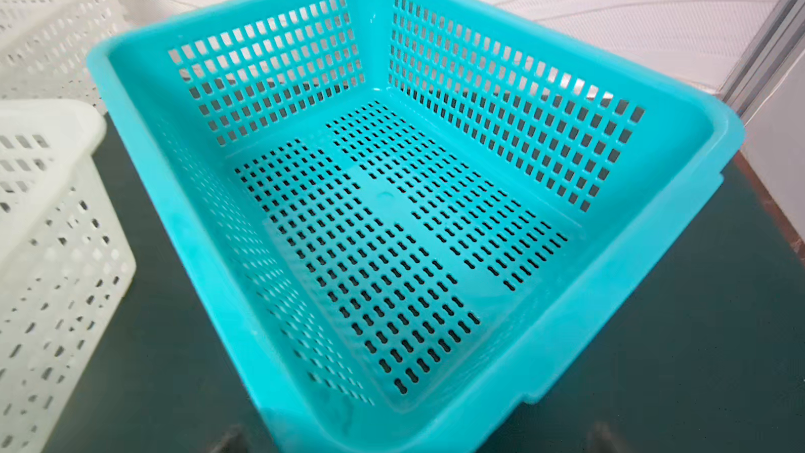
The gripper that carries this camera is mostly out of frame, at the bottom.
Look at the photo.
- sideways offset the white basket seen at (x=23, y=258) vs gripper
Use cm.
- 17.8 cm to the left, roughly.
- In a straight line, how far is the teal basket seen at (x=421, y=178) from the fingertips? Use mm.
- The gap is 241 mm.
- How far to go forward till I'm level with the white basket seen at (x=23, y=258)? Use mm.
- Close to 73 mm.
